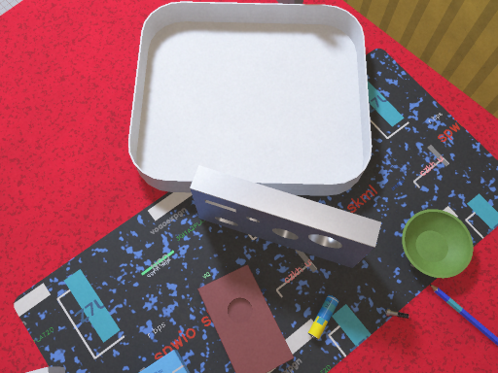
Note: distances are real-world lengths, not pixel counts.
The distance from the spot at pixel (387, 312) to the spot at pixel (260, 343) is 150 millimetres.
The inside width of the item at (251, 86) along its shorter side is 260 millimetres.
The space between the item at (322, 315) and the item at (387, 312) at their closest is 55 millimetres.
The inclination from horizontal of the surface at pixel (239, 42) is 0 degrees.
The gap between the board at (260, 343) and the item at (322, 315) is 27 millimetres.
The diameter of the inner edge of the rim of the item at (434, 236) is 77 millimetres.
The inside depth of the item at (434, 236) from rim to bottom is 18 millimetres.
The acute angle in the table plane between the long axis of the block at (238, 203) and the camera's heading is 72 degrees.
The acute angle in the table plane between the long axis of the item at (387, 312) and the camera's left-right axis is 12 degrees.
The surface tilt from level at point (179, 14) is 90 degrees.
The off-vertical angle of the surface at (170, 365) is 90 degrees.
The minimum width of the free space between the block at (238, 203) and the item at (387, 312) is 59 millimetres.
